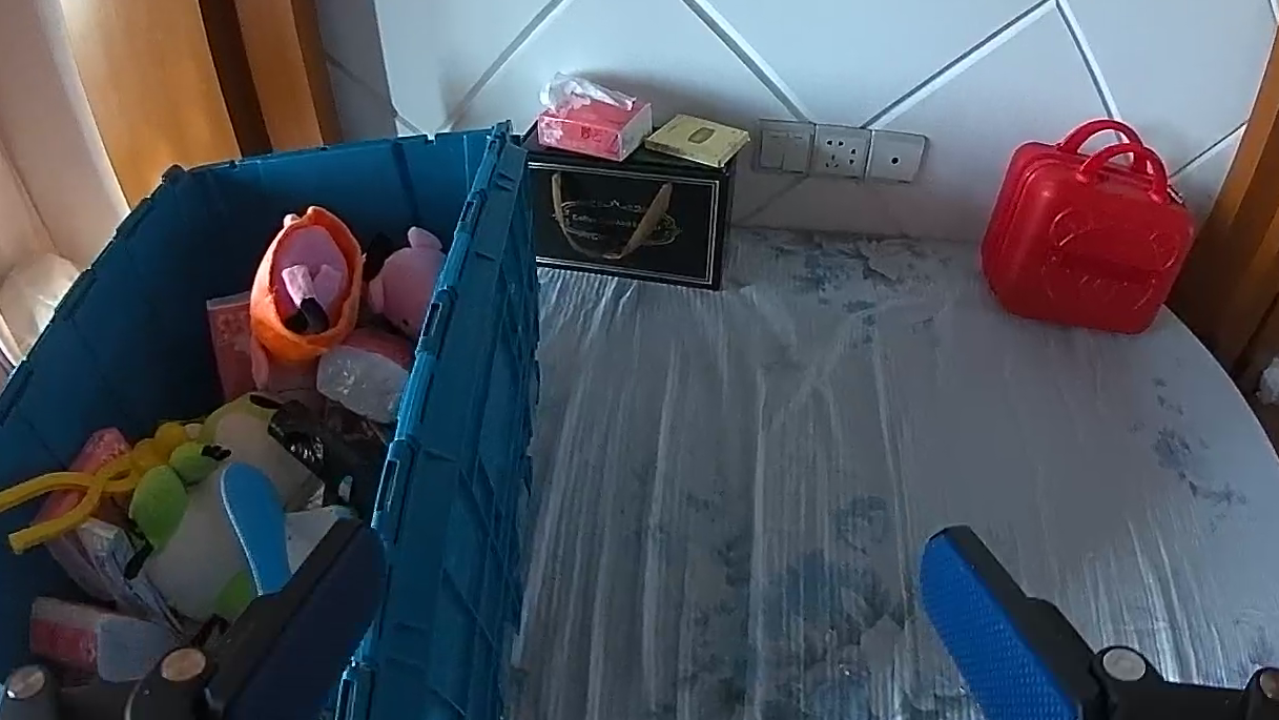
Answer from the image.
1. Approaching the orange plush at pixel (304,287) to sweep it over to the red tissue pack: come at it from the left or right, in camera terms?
left
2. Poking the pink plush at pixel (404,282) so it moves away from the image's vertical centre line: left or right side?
right
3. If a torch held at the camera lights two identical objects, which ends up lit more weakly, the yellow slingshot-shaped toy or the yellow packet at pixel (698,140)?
the yellow packet
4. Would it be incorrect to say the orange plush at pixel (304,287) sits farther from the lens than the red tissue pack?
yes
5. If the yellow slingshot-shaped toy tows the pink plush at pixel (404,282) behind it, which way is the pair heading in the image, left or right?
left
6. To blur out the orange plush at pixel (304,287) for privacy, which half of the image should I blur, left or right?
left
